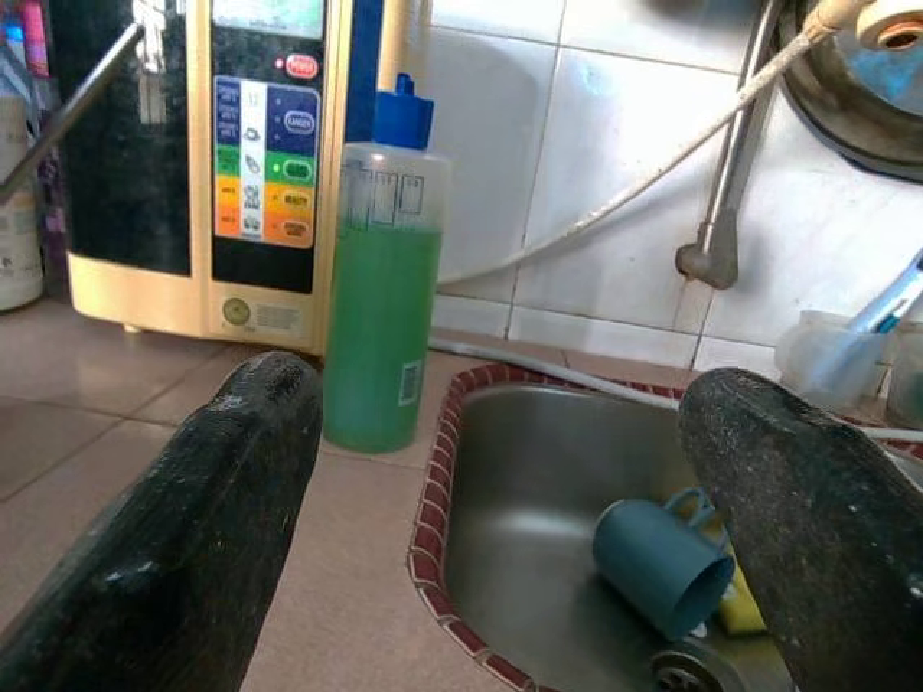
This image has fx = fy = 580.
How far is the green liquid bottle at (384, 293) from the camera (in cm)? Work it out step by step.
True span ≈ 20.9 cm
Endpoints: (371, 452), (403, 76)
Apparent span = √((403 − 371)² + (452 − 76)²) = 377 px
Distance = focal length × true span ÷ apparent span = 580 × 20.9 ÷ 377 = 32.2 cm
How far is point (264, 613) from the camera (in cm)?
8.0
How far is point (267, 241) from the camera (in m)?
0.388
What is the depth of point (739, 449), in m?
0.086
